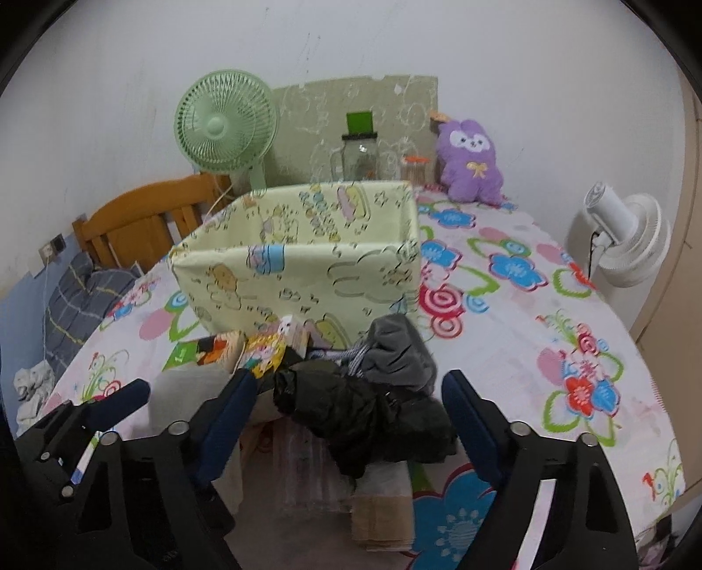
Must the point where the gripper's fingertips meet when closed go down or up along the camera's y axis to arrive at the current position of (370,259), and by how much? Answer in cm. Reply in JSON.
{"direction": "up", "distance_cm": 6.0}

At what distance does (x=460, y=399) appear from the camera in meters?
0.089

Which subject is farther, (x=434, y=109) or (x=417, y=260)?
(x=434, y=109)

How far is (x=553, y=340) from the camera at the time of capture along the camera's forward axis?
0.643 feet

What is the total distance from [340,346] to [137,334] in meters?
0.262

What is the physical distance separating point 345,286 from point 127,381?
25.0 cm

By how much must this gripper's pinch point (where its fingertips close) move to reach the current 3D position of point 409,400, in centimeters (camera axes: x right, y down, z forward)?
(3.1, 1.7, 0.7)

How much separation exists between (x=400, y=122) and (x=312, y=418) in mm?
645

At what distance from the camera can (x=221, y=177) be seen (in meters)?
0.616

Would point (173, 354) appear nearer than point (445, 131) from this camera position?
Yes

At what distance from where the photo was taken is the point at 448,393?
0.332 ft

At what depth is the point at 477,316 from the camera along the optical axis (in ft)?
0.768

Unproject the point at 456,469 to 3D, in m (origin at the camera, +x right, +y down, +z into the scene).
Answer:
(0.066, 0.103, 0.132)

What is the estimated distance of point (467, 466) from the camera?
0.132 m

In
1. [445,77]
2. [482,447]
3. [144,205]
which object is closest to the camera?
[482,447]

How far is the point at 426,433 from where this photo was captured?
11.9 cm

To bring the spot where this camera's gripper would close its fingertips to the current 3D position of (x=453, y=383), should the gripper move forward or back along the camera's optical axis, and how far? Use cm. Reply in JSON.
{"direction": "back", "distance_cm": 3.2}

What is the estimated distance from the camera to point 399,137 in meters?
0.551

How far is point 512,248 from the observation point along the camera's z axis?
1.083ft

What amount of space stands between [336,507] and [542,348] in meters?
0.206

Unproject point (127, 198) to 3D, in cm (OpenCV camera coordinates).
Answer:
(-77.8, -35.6, 65.7)

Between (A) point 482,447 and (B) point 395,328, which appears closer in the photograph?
(A) point 482,447

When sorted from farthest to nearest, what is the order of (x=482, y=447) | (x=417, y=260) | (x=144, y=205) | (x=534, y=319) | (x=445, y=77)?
(x=144, y=205)
(x=445, y=77)
(x=534, y=319)
(x=417, y=260)
(x=482, y=447)

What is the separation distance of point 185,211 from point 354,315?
30.09 inches

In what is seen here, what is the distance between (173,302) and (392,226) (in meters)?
0.294

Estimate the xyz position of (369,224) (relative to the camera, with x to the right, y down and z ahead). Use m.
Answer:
(0.023, -0.084, 0.291)

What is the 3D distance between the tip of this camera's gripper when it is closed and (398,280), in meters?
0.066
